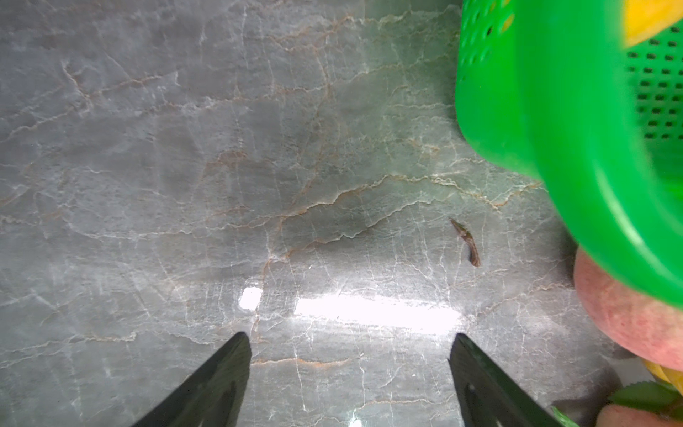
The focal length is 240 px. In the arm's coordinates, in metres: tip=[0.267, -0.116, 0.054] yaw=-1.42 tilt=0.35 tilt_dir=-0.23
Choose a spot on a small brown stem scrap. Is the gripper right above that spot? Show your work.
Small brown stem scrap: pixel (463, 233)
Where the gripper would land: (335, 290)
Offset right in the image: about 0.075 m
Offset up in the image: about 0.030 m
Image right, in the arm's axes = (cos(yaw), sin(yaw)) = (cos(-1.42), sin(-1.42)) = (0.150, -0.989)
Image up, in the arm's axes = (-sin(yaw), cos(yaw)) = (0.989, 0.150)
Move = offset right * image right + offset up * image up = 0.075 * (0.150, -0.989) + 0.030 * (0.989, 0.150) = (0.041, -0.070) m
New position = tip + move = (0.267, -0.116) + (0.041, -0.070) = (0.308, -0.186) m
Length of the move = sqrt(0.041^2 + (-0.070)^2) = 0.081 m
Lined up (within 0.02 m)? 0.081 >= 0.02, so no
